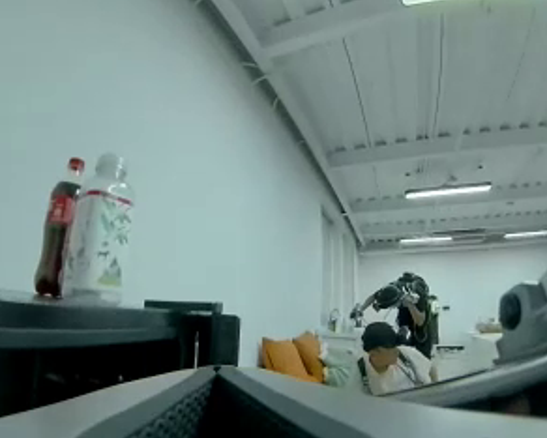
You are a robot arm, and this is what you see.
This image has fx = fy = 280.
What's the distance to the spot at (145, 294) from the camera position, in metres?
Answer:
Somewhere near 0.934m.
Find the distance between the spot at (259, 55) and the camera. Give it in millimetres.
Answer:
Maybe 1841mm.
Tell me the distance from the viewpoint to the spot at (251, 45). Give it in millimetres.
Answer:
1759mm.
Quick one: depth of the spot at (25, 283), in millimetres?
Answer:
Close to 537mm.
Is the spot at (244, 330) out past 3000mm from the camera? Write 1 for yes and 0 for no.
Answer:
0
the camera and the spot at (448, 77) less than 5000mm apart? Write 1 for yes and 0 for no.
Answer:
1
